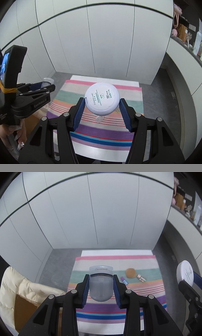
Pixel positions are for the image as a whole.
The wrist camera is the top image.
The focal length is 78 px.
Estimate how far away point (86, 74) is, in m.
1.258
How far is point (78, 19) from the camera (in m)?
0.635
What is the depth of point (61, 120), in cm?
6.1
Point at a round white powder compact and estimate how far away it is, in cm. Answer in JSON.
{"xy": [102, 99], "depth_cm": 11.1}
